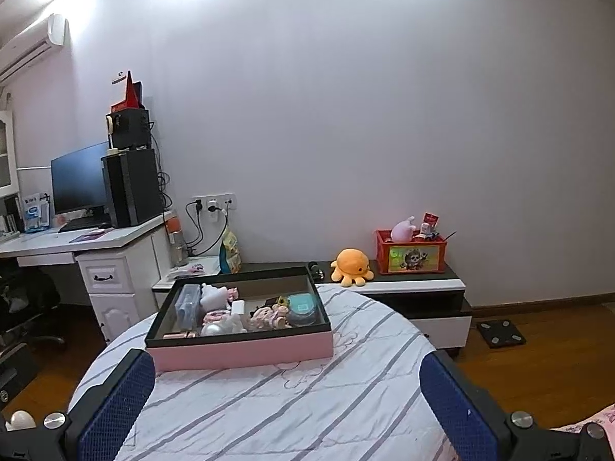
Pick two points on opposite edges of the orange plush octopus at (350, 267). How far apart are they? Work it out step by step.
True span ≈ 16.6 cm
Edges: (333, 269), (369, 266)
Span in the image = √((369 - 333)² + (269 - 266)²) = 36 px
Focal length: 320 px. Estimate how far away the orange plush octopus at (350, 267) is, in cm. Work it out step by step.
Distance from the camera = focal length · true span / span in the image = 320 · 16.6 / 36 = 147.6 cm
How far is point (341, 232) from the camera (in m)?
1.660
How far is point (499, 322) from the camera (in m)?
1.588
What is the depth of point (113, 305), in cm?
135.2
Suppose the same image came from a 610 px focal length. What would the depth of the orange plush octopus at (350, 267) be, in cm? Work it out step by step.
Distance from the camera = focal length · true span / span in the image = 610 · 16.6 / 36 = 281.3 cm
